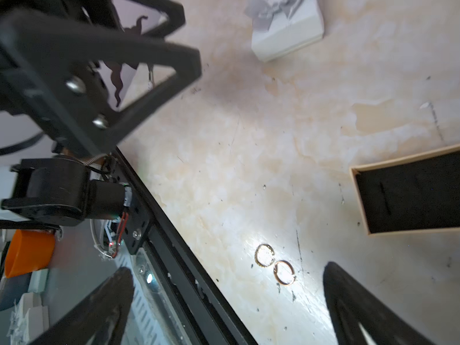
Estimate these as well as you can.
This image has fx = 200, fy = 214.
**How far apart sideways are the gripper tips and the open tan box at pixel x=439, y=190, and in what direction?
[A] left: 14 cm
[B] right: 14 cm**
B

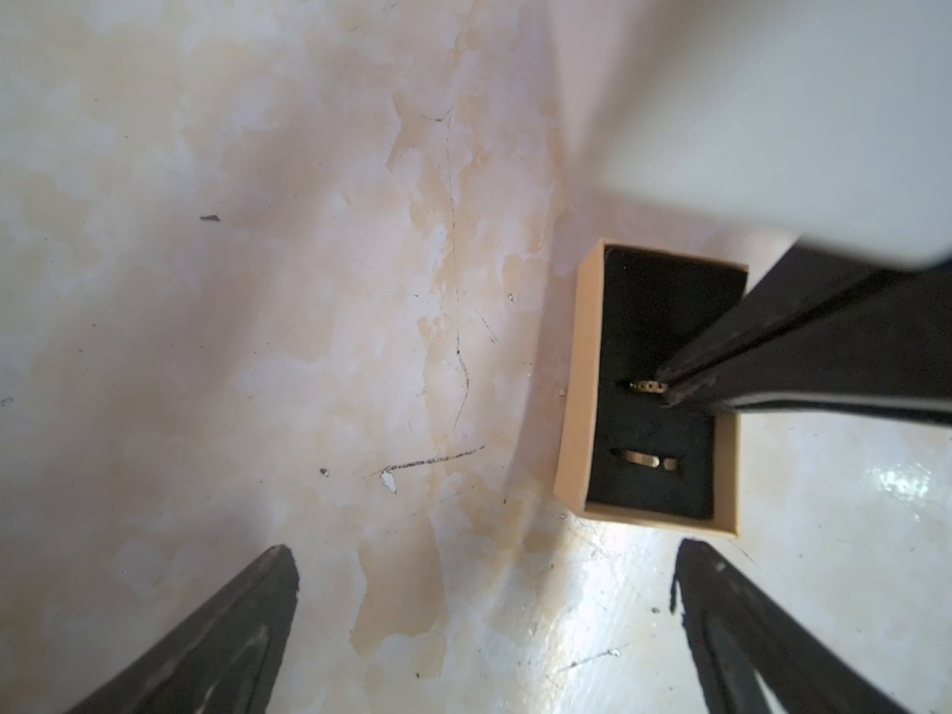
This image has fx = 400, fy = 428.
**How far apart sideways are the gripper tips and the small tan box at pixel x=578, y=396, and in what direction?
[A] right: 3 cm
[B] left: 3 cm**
A

